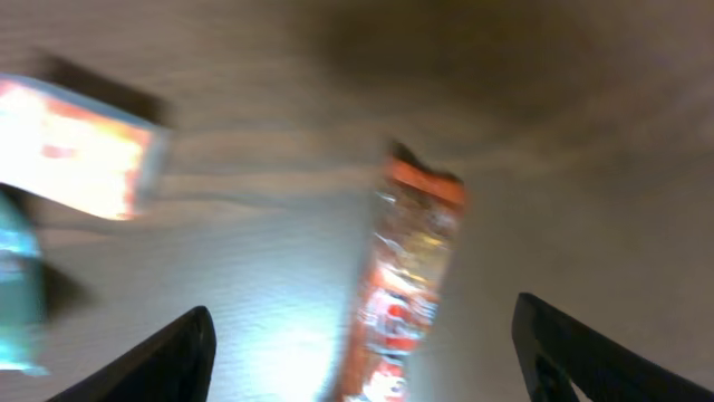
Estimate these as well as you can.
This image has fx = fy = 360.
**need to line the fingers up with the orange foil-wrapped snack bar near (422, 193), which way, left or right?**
right

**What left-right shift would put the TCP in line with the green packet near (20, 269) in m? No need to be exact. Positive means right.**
-0.19

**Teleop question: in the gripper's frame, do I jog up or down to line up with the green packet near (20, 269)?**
down

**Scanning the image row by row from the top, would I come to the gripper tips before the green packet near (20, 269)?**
no

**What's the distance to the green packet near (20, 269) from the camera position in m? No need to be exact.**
0.20

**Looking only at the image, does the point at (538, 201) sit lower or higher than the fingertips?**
higher

